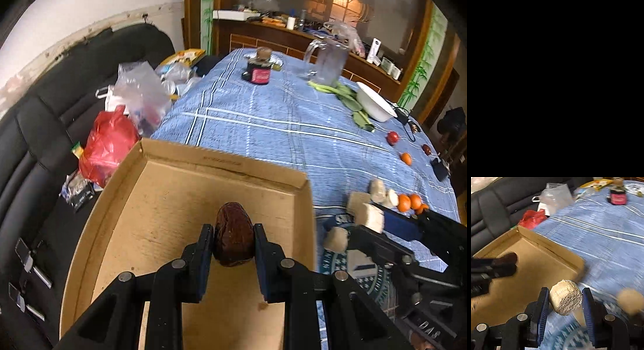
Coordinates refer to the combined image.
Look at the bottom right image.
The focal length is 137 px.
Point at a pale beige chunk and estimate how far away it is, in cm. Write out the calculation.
Pixel: (565, 299)
Endpoints: (552, 306), (578, 287)
Size in the image = √((578 − 552)² + (306 − 287)²) = 32 px
True size ≈ 2.9 cm
Depth = focal length × true size / size in the image = 137 × 2.9 / 32 = 12.4 cm
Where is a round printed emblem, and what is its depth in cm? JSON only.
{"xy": [577, 349], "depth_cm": 15.2}
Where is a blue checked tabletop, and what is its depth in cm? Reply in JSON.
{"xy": [622, 244], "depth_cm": 27.2}
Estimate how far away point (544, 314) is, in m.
0.090
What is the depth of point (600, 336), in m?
0.067
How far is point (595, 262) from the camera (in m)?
0.254
